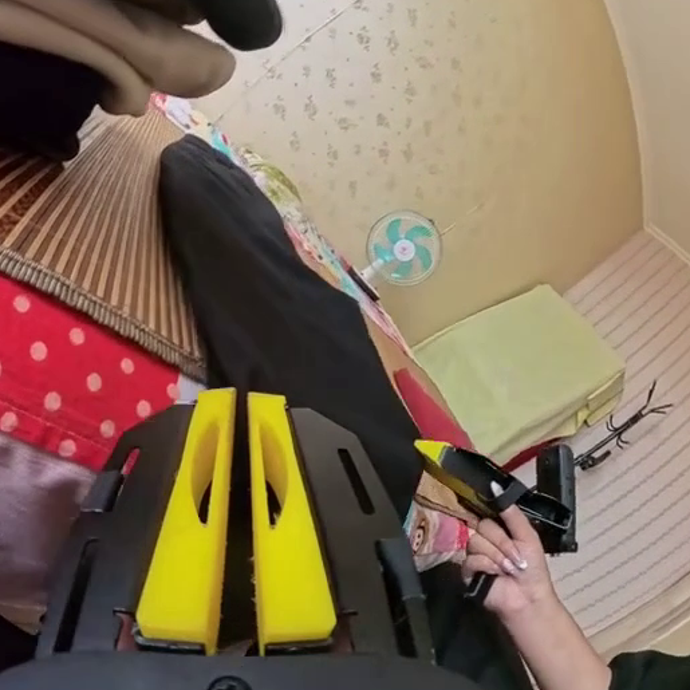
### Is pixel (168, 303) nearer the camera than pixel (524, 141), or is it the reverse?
Pixel (168, 303).

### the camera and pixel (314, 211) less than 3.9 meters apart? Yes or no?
Yes.

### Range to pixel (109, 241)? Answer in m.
0.21 meters.

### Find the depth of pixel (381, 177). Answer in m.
1.84 meters.

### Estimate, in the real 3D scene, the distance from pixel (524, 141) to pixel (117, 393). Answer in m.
2.44 meters.

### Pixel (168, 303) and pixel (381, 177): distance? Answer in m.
1.83 meters.

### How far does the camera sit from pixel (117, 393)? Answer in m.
0.15 meters.

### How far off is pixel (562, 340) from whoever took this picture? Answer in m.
2.30 meters.

